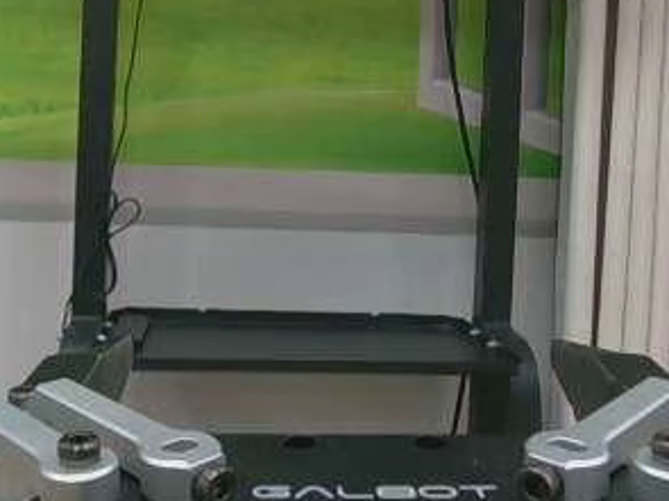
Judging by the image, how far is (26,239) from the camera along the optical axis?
3.982ft

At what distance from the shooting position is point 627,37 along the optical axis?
111.9cm

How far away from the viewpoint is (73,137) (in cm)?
120.1

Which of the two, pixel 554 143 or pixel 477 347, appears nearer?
pixel 477 347

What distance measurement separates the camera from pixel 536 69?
4.082 ft

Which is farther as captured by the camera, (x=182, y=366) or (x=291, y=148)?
(x=291, y=148)

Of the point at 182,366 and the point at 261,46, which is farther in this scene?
the point at 261,46

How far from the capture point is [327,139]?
1.236 m

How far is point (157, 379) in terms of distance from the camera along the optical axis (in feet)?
4.048

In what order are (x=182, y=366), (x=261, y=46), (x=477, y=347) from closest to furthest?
(x=182, y=366) → (x=477, y=347) → (x=261, y=46)

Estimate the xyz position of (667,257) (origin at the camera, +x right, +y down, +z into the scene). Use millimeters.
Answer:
(424, 7, 1158)

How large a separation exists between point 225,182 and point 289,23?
23.8 centimetres

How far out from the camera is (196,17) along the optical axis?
119.4cm

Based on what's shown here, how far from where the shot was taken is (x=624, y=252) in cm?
115.1

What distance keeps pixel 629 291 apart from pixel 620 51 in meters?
0.306

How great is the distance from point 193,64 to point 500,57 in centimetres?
41.3

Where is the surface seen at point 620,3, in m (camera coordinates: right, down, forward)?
(0.362, -0.315, 1.115)

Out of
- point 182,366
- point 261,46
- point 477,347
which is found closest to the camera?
point 182,366

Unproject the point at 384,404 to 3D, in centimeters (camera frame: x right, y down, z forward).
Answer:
(6.9, 21.6, 129.8)

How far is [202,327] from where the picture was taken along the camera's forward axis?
1101 millimetres

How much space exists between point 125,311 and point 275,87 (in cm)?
36.6

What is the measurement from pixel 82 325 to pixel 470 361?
1.480 feet

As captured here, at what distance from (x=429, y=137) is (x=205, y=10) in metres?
0.360
